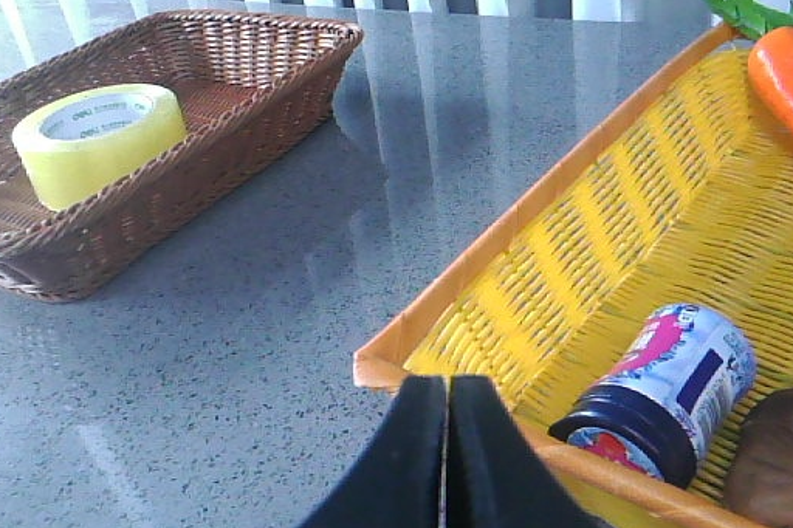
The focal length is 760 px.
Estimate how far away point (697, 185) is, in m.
0.46
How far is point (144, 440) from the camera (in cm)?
36.8
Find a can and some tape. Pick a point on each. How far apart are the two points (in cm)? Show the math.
Can: pixel (652, 417), depth: about 26.5 cm
Tape: pixel (90, 138), depth: about 51.5 cm
Gap across the image: about 33.7 cm
Depth gap = 51.5 - 26.5 = 25.0 cm
Distance = sqrt(gap across the image^2 + depth gap^2) = sqrt(33.7^2 + 25.0^2) = 42.0 cm
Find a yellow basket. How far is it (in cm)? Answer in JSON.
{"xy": [690, 200], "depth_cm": 45.7}
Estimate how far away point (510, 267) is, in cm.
34.1
